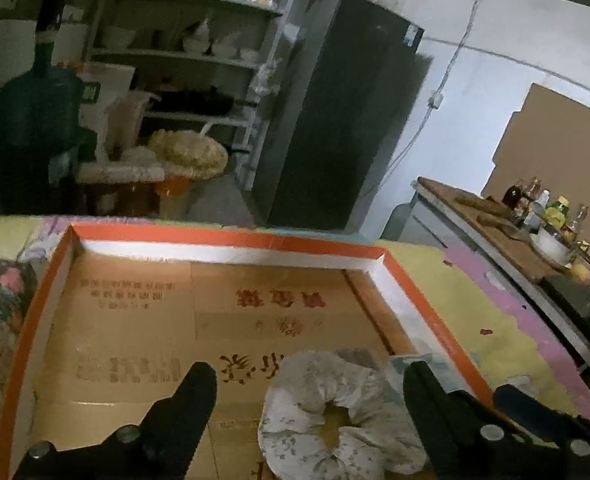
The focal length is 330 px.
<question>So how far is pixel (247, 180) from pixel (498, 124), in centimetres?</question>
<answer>around 162.8 cm</answer>
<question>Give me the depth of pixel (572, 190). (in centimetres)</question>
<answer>around 100.1 cm</answer>
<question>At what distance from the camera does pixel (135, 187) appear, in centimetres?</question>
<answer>around 80.7 cm</answer>
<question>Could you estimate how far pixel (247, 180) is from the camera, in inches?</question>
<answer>around 89.7 in</answer>
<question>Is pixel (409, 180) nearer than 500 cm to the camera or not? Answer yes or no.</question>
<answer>yes</answer>
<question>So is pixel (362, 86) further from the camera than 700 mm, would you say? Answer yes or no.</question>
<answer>yes</answer>
